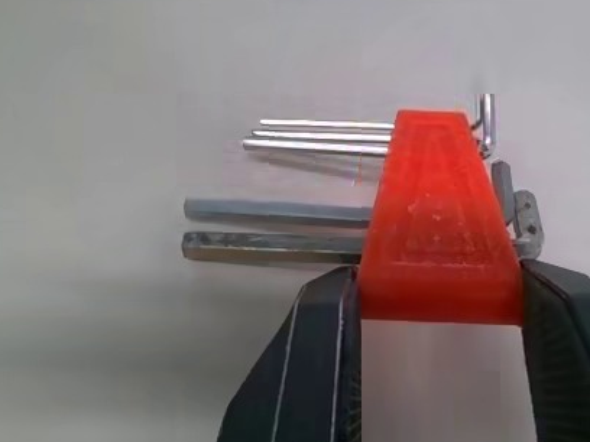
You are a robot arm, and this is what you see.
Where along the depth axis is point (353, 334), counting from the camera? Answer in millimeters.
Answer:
Depth: 77 mm.
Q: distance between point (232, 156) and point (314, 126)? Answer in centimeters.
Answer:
approx 2.3 cm
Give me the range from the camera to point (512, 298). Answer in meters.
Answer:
Approximately 0.087 m.
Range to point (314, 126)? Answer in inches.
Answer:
Approximately 5.8 in.
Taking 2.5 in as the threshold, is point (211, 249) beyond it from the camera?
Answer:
Yes
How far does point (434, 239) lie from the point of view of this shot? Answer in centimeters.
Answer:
The depth is 9.4 cm.
